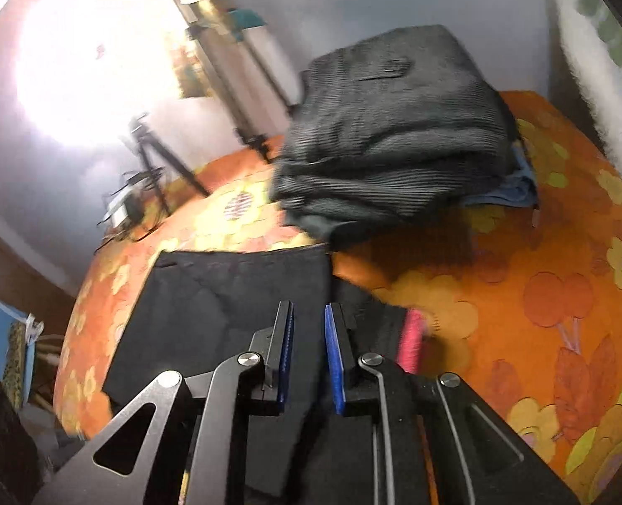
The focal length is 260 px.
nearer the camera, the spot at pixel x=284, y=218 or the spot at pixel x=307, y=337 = The spot at pixel x=307, y=337.
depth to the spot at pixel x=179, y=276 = 31 centimetres.
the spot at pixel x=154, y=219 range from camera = 47 centimetres.
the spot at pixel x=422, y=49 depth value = 18 centimetres.
